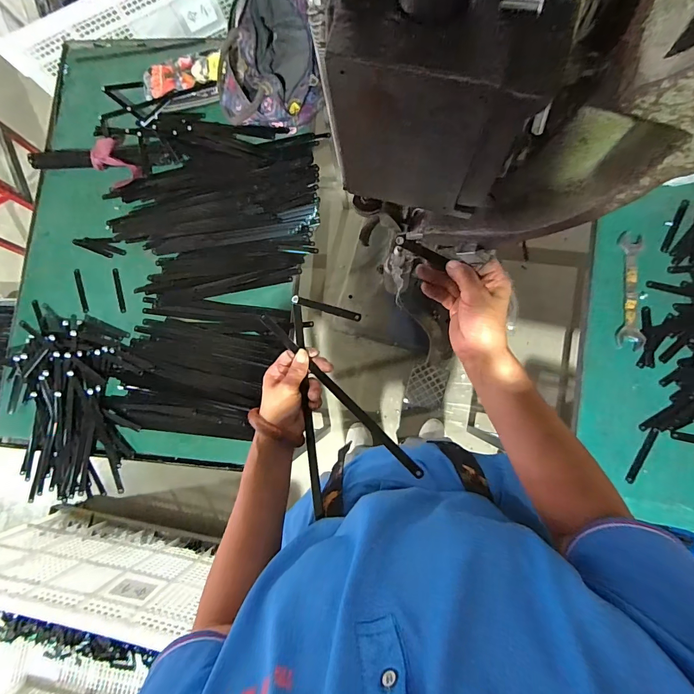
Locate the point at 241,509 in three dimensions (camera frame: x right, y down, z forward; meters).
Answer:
(-0.123, 0.190, 0.433)

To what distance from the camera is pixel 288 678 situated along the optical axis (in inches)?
9.51

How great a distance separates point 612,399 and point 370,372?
3.230 feet

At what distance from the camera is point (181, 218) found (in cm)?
81.8

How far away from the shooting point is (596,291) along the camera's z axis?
642mm

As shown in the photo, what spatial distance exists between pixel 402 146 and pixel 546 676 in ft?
1.014

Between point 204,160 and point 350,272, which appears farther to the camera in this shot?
point 350,272

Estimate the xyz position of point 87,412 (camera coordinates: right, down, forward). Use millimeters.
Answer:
(-548, 139, 779)

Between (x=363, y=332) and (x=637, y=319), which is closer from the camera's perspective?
(x=637, y=319)

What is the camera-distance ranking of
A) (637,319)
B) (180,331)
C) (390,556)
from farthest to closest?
(180,331) → (637,319) → (390,556)

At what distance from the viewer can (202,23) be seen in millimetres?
1283

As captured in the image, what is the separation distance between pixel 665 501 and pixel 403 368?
934 millimetres

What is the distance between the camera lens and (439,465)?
0.481 metres

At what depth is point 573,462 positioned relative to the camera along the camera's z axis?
0.377 m

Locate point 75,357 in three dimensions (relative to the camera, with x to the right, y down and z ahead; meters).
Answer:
(-0.571, 0.021, 0.775)

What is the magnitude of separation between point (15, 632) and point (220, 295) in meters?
1.516

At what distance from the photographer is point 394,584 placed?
0.279 meters

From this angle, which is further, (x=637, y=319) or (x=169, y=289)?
(x=169, y=289)

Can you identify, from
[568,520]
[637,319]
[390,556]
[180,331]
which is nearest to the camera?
[390,556]

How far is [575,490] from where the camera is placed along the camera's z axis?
0.367 meters

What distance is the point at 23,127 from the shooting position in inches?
73.04

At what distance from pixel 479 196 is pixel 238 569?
1.444 feet

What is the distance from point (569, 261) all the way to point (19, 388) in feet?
5.501
